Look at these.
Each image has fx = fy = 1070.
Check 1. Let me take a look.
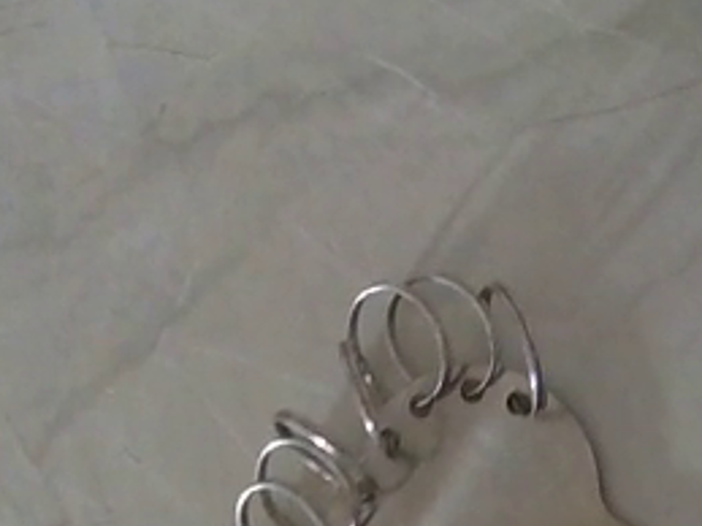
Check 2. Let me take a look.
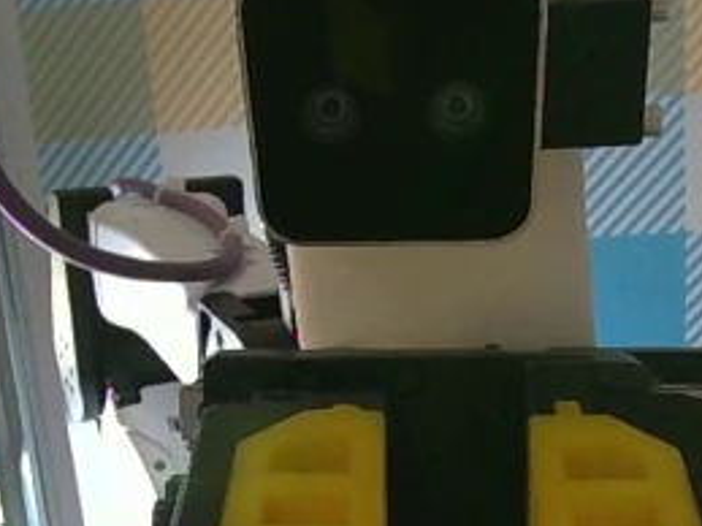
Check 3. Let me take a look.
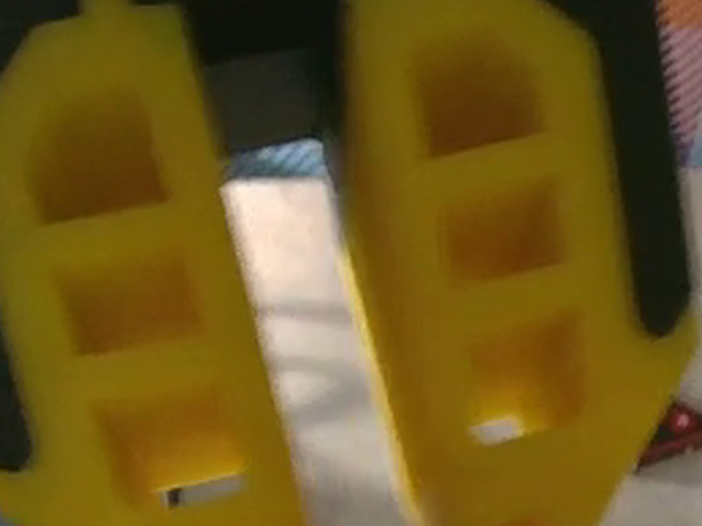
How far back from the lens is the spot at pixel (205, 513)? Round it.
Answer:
Maybe 4 inches.
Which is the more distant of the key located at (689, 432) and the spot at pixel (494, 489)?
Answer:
The key located at (689, 432) is further.
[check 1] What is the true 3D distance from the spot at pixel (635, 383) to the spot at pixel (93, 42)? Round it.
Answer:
Looks like 5 inches.
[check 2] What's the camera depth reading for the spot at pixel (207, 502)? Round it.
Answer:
Its depth is about 5 inches.
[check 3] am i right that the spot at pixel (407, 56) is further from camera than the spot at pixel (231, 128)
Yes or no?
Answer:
No
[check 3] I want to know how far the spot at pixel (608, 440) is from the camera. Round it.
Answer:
Around 4 inches.
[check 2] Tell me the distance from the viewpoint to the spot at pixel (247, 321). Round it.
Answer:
14 inches, roughly.
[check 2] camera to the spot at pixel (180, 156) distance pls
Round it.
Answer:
29 inches.
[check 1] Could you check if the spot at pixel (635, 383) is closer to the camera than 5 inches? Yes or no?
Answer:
No
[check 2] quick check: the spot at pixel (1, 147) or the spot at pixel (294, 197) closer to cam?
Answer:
That's the spot at pixel (294, 197).
